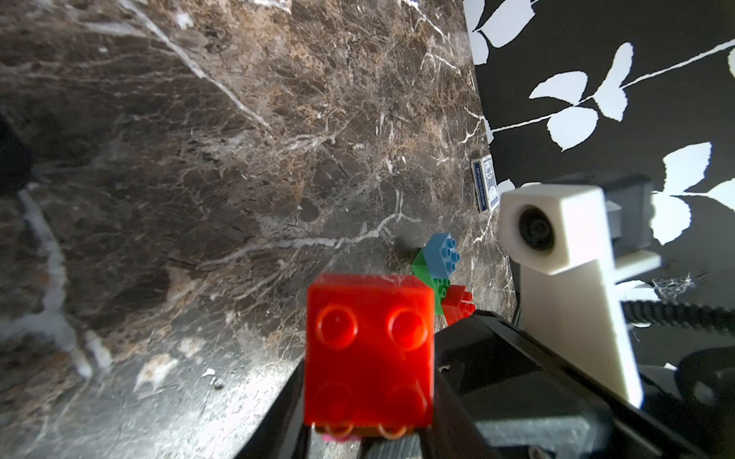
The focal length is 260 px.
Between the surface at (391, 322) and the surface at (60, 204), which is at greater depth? surface at (60, 204)
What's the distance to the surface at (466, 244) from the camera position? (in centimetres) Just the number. 40.8
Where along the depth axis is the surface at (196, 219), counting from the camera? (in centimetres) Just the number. 13.0
